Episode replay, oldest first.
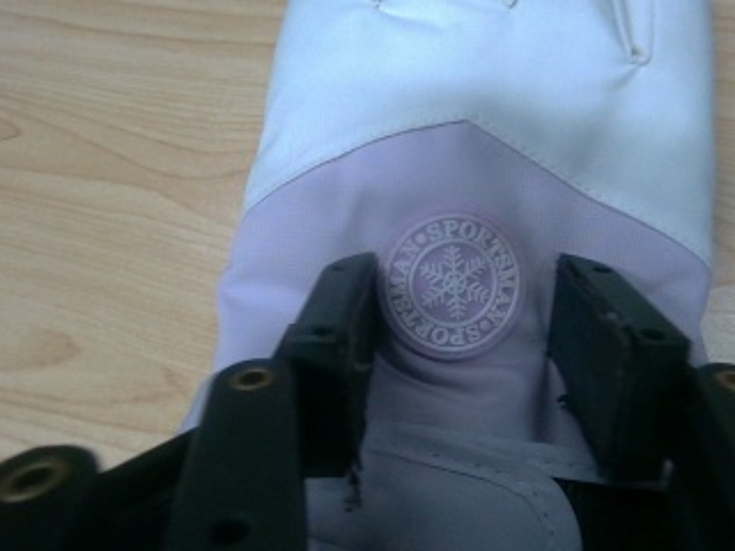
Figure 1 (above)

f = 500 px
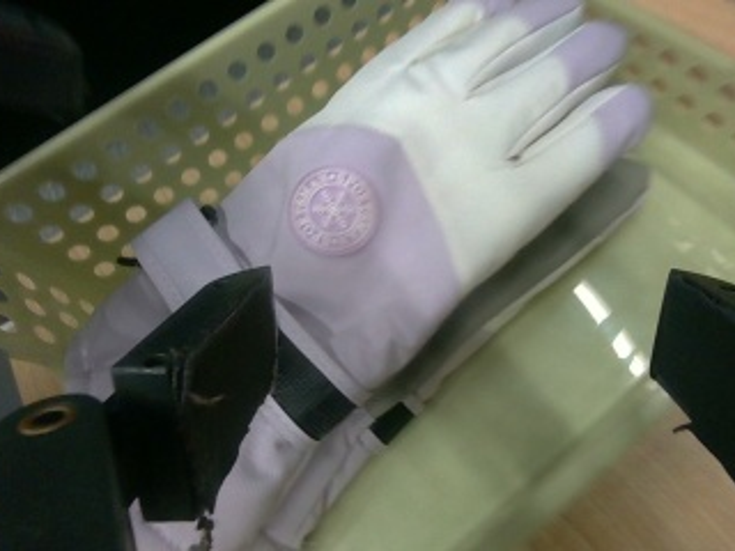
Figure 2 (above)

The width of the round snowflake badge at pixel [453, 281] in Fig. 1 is 2.6 cm.
